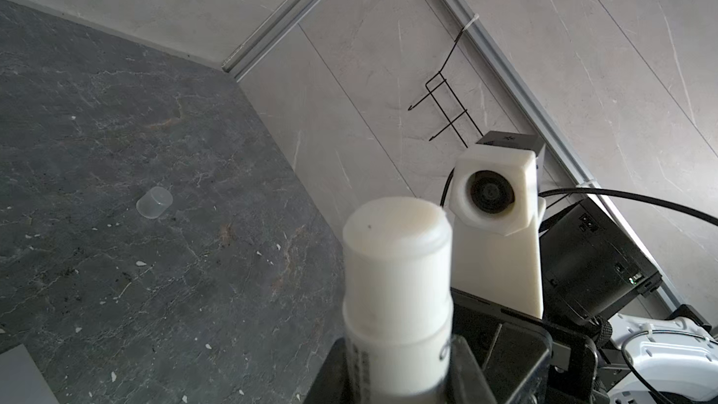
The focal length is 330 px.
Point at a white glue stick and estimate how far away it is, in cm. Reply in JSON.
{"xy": [396, 234], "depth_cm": 6.5}
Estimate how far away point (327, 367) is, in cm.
8.3
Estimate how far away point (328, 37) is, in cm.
74.6
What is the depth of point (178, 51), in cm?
63.6
